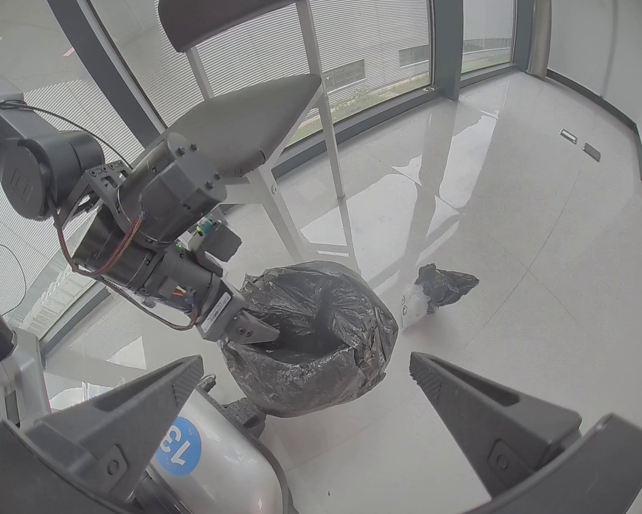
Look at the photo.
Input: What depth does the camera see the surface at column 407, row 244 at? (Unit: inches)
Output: 24.9
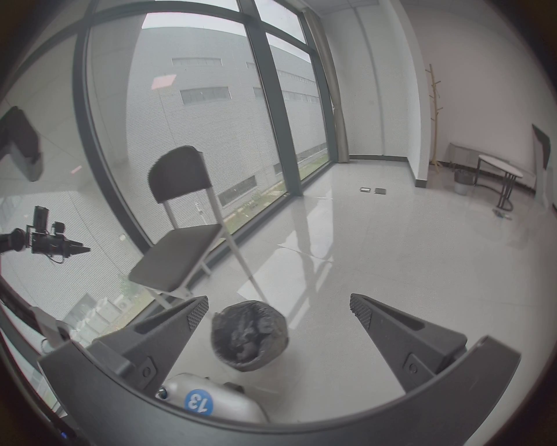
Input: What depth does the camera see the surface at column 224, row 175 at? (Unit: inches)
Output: 44.3
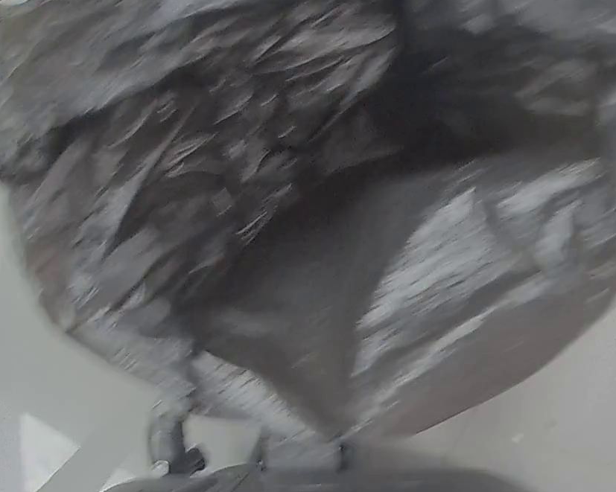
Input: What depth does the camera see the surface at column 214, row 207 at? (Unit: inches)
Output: 6.4
